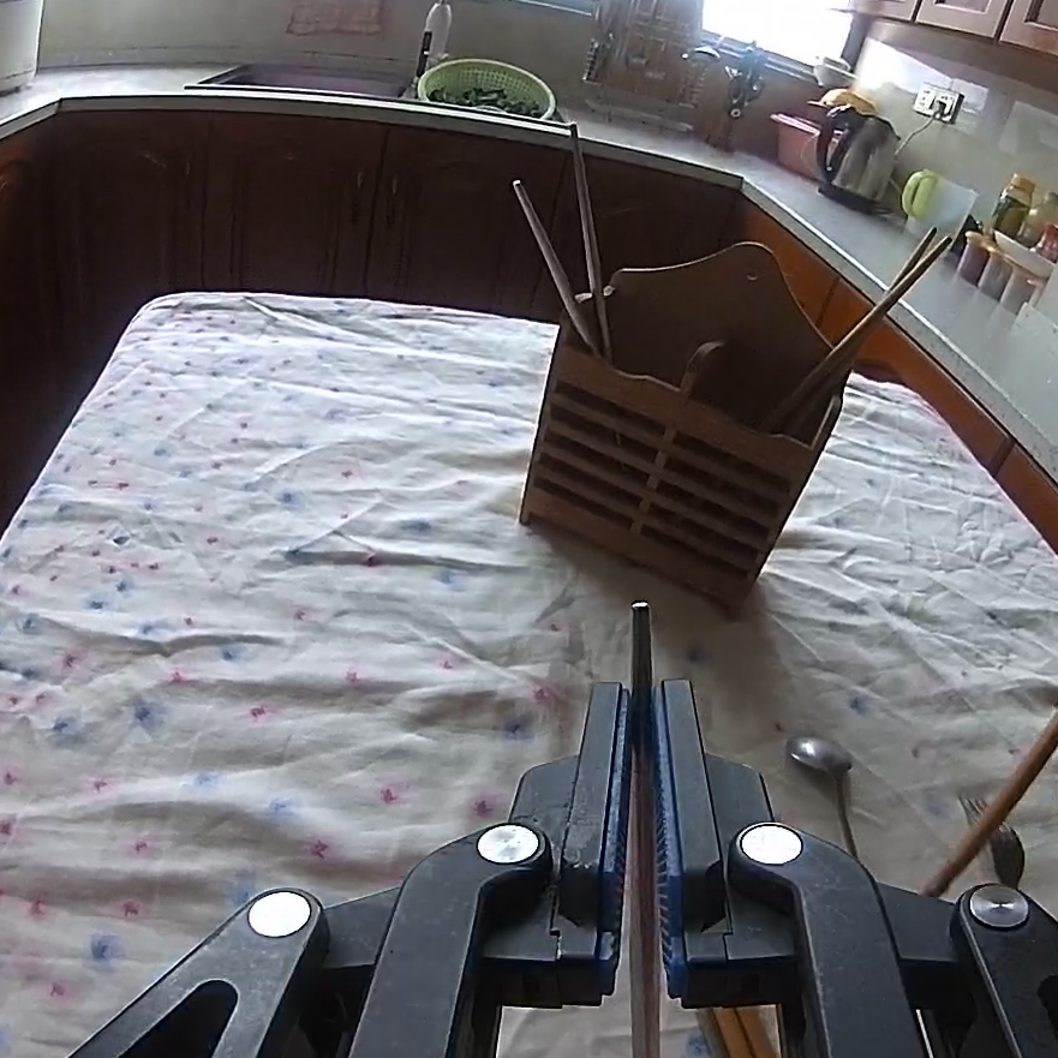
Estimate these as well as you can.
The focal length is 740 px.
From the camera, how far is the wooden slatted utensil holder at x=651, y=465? About 38.9 cm.
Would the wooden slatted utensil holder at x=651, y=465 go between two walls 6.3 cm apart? No.
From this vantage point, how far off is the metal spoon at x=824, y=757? It's about 35.0 cm away.
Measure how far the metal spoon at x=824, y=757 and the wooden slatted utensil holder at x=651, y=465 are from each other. 17.5 cm or so.
